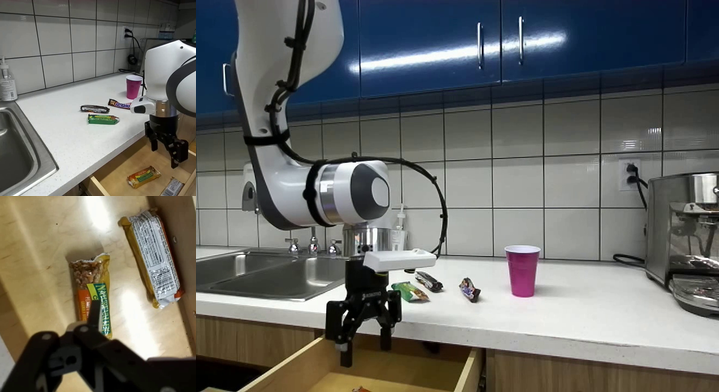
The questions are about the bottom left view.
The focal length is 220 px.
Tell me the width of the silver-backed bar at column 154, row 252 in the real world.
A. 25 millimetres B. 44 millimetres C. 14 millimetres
B. 44 millimetres
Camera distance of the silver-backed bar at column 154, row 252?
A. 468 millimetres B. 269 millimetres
B. 269 millimetres
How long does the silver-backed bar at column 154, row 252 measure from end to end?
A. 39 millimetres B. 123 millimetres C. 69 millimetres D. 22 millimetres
B. 123 millimetres
